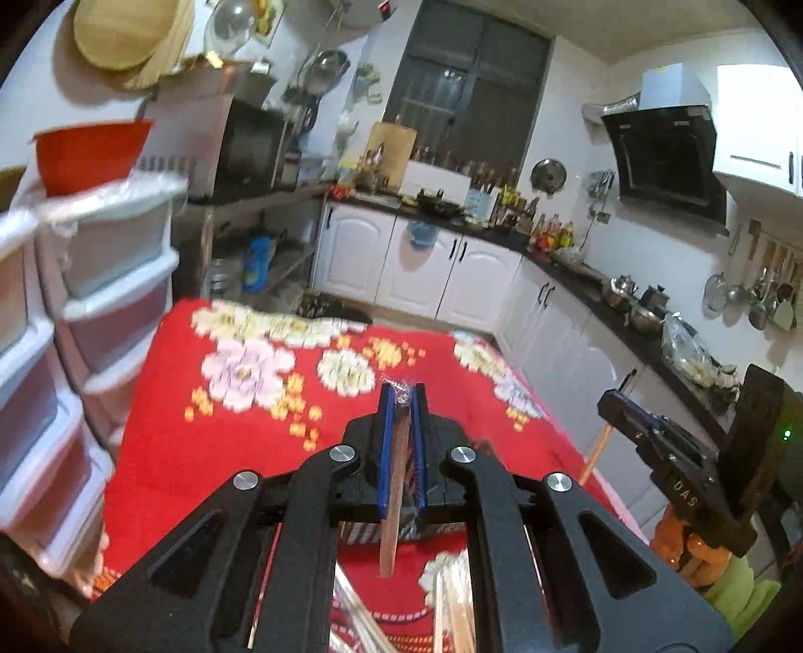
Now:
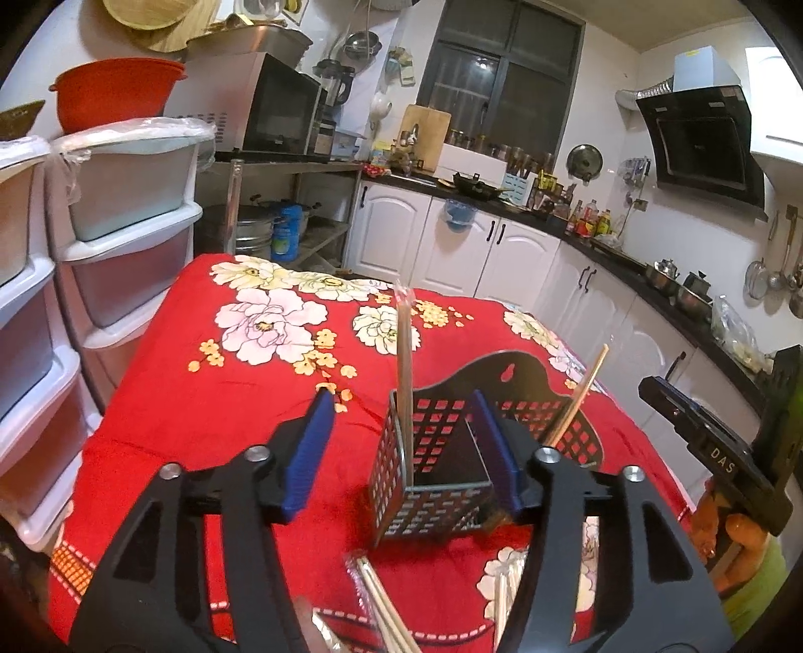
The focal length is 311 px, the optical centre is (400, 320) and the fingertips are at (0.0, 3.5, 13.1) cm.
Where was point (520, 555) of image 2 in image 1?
[455, 558]
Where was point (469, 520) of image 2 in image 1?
[409, 530]
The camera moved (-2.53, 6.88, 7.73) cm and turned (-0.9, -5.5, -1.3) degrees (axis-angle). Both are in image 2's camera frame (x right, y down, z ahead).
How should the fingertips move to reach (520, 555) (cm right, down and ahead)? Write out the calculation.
Match in image 1: (455, 558)
Lens distortion: too large to triangulate
Depth: about 21.4 cm
Right of the camera: about 11.4 cm
Down from the camera: about 22.2 cm
Offset = (right, down, depth) - fingertips = (11.4, 22.2, 21.4) - (0.0, 3.5, 13.1) = (11.4, 18.7, 8.3) cm
Is that point where the fingertips would close? no
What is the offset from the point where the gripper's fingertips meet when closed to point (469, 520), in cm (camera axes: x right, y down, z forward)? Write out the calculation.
Match in image 1: (409, 530)
Lens distortion: too large to triangulate
Depth: about 20.9 cm
Right of the camera: about 5.6 cm
Down from the camera: about 16.1 cm
Offset = (right, down, depth) - fingertips = (5.6, 16.1, 20.9) - (0.0, 3.5, 13.1) = (5.6, 12.6, 7.8) cm
Is that point where the fingertips would close? no
